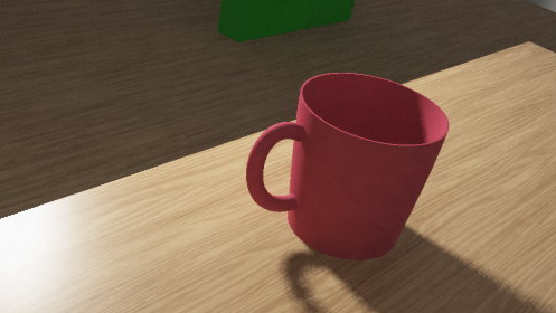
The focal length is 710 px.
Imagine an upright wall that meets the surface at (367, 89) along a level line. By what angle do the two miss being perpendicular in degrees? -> 87 degrees
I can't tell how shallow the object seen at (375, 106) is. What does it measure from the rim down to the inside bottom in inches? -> 3.3 inches
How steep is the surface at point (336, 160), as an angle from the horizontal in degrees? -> 86 degrees
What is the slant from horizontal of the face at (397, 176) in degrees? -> 86 degrees
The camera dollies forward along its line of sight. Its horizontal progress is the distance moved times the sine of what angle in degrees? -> 60 degrees
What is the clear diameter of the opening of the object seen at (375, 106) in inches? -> 3.5 inches
